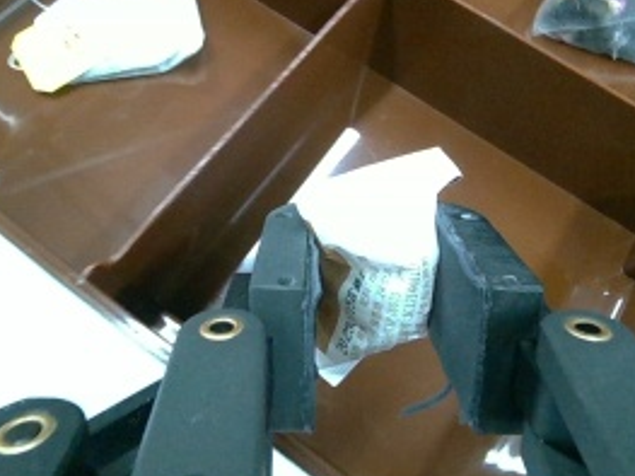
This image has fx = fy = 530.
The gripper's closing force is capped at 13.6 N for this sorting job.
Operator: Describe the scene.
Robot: A dark gripper is holding a crumpled white packet with printed text over a brown tray divided into compartments. A pale item with a yellow tag lies in the compartment at the upper left, and a dark bag is partly visible at the upper right.
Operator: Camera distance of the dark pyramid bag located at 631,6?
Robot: 18.9 cm
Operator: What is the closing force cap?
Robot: The closing force is capped at 13.6 N.
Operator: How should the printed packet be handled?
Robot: Hold it with a light grip so that it doesn't tear or crush further.
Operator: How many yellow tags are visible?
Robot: Just one
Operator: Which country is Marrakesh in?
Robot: Marrakesh is in Morocco.
